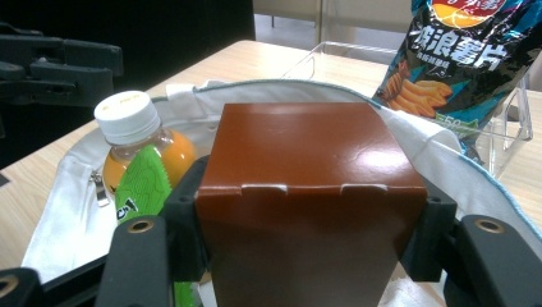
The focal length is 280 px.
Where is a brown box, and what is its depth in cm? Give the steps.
Position in the image: (313, 195)
Endpoints: (197, 204), (423, 204)
Size in the image = 423 - 197 = 226 px
Physical size ≈ 5.7 cm
Depth = focal length · physical size / size in the image = 280 · 5.7 / 226 = 7.1 cm
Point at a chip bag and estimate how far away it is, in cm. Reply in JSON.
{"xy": [469, 50], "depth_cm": 26.7}
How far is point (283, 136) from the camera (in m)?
0.088
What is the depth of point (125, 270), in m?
0.053
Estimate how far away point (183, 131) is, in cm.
25.5
